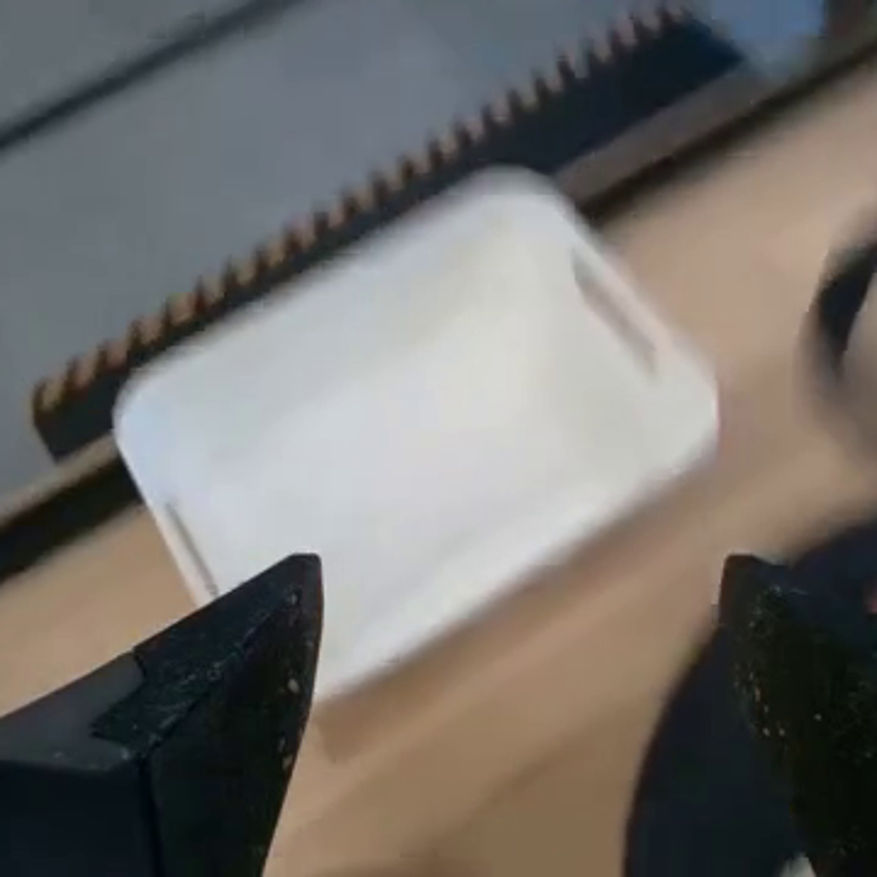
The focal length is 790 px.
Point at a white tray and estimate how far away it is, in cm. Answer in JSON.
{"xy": [417, 415], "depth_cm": 37.8}
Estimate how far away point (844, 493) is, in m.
0.35
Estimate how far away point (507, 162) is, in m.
1.40
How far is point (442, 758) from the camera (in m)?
0.32
